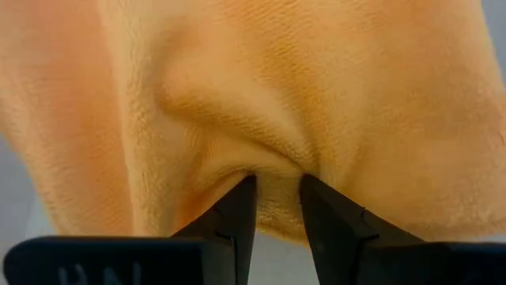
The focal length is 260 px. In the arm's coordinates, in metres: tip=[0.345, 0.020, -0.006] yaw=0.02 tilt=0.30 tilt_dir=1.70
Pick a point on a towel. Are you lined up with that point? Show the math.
Towel: at (172, 96)
Spot straight below the gripper: (278, 189)
Gap right in the picture ≈ -0.041 m
Gap up in the picture ≈ 0.038 m
Picture right, in the arm's axes = (cos(yaw), sin(yaw)) = (cos(0.02), sin(0.02)) = (1.000, 0.020)
Picture up, in the arm's axes = (-sin(yaw), cos(yaw)) = (-0.020, 1.000)
Move = gap right · picture right + gap up · picture up = -0.041 · (1.000, 0.020) + 0.038 · (-0.020, 1.000) = (-0.042, 0.037) m
New position = tip + move = (0.345, 0.020) + (-0.042, 0.037) = (0.303, 0.057) m
Length of the move = √((-0.042)² + 0.037²) = 0.056 m
Lined up (within 0.02 m)? 0.056 ≥ 0.02, so no
